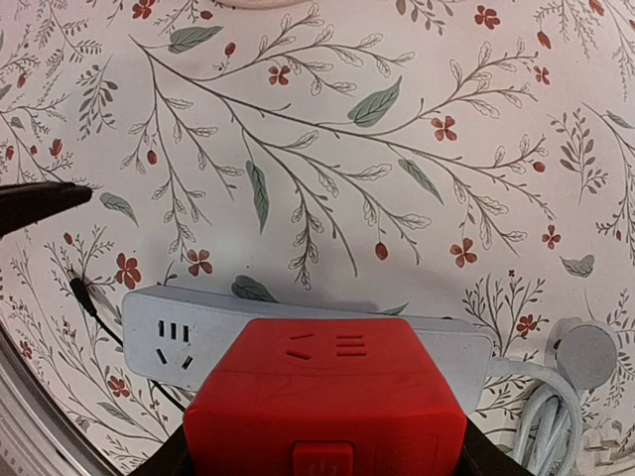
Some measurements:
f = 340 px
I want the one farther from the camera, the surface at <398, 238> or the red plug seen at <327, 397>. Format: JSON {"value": "surface at <398, 238>"}
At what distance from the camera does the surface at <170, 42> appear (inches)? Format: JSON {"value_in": 6.3}
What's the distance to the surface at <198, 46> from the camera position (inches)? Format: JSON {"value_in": 6.2}
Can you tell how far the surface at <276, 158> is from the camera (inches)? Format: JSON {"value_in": 6.3}
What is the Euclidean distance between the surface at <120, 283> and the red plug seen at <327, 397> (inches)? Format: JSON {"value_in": 6.0}
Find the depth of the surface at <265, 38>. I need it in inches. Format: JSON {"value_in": 6.2}
